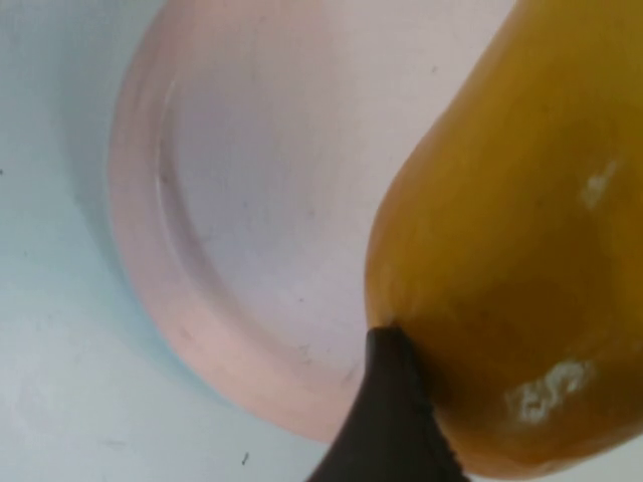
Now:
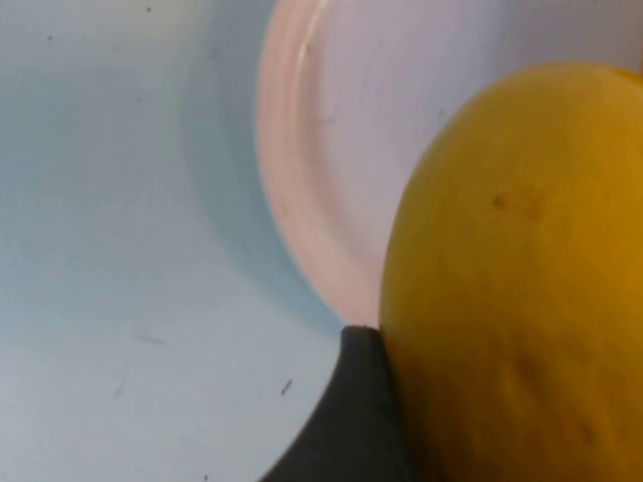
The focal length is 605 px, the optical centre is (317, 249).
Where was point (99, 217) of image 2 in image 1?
[42, 358]
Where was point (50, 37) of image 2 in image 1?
out of view
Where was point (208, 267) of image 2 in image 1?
[151, 382]
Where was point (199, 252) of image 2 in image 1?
[139, 371]
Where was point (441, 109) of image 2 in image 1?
[316, 205]
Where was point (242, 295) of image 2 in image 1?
[189, 400]
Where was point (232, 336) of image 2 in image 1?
[192, 435]
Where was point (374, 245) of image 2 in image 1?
[291, 338]
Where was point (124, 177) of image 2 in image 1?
[49, 320]
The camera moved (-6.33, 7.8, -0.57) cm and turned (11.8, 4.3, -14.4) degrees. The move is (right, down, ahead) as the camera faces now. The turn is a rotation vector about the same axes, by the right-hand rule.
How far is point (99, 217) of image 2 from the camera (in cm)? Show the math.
Match in image 1: (42, 358)
Lens distortion: small
Without the rotation = (42, 358) rotated by (-11.8, -4.3, 14.4) degrees = (-67, 413)
Shift in y = 413 − 217 = 196 px
Pixels from centre = 413 − 249 = 164 px
Depth = (focal length × move down − pixels from centre × move ahead) / shift = (605 × 7.8 − 164 × (-0.57)) / 196 = (4719 − (-93.48)) / 196 = 4812.48 / 196 = 24.6 cm
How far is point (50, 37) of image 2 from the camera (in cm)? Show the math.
Match in image 1: out of view, so can't triangulate
Estimated depth ≈ 24.2 cm
